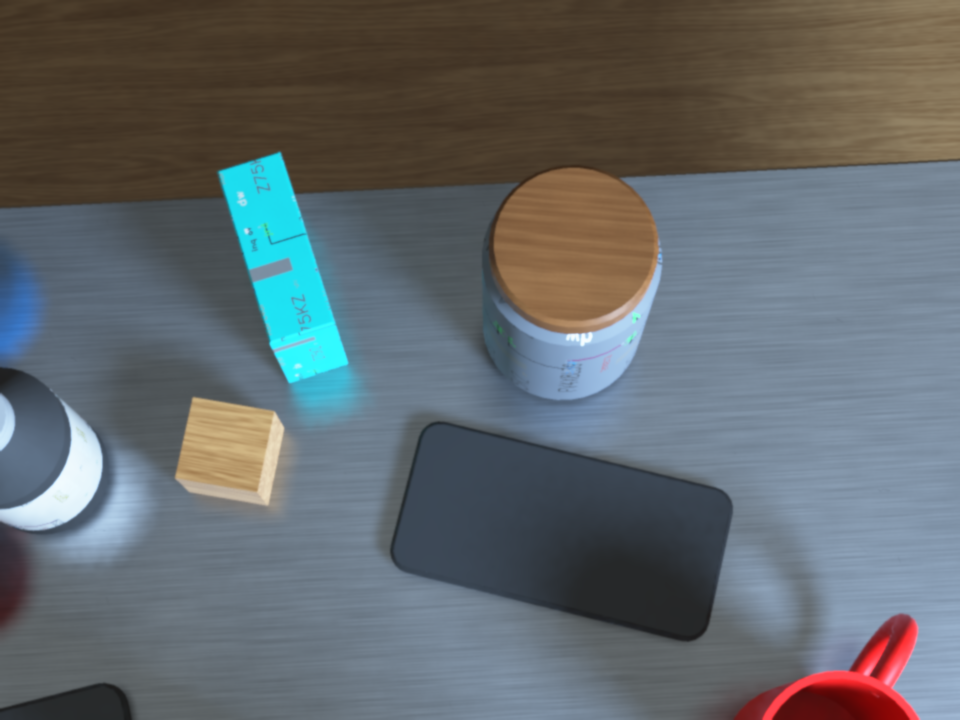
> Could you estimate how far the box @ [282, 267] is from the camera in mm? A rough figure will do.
738
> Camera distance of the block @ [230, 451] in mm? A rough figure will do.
758
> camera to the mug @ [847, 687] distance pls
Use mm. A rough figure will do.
704
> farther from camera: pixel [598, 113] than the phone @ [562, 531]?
Yes
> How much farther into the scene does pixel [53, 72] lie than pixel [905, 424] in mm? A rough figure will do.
726
